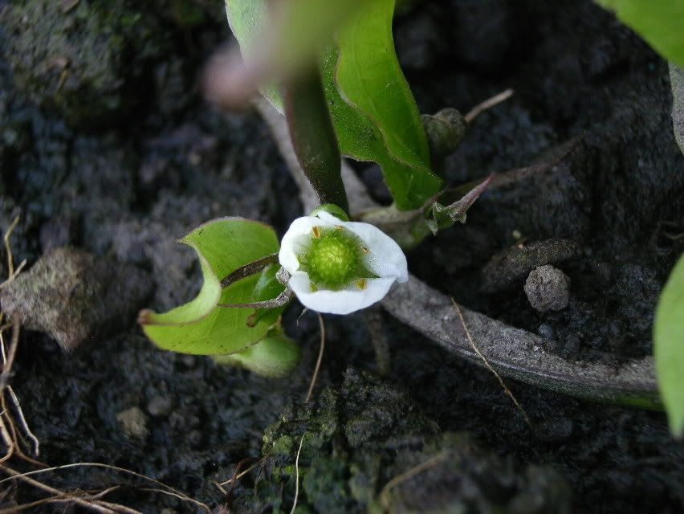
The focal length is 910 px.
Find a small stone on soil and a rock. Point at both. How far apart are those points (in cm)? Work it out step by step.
Small stone on soil: pixel (547, 288), depth: about 10.9 cm
Rock: pixel (524, 262), depth: about 11.3 cm
Difference in the image plane: about 0.4 cm
Depth difference = 11.3 - 10.9 = 0.4 cm
Distance = sqrt(difference in the image plane^2 + depth difference^2) = sqrt(0.4^2 + 0.4^2) = 0.6 cm
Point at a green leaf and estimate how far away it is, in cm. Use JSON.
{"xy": [374, 143], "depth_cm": 11.3}
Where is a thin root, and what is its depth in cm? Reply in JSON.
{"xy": [490, 366], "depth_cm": 10.7}
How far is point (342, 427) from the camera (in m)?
0.101
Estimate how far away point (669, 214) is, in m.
0.114
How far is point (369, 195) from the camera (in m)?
0.130
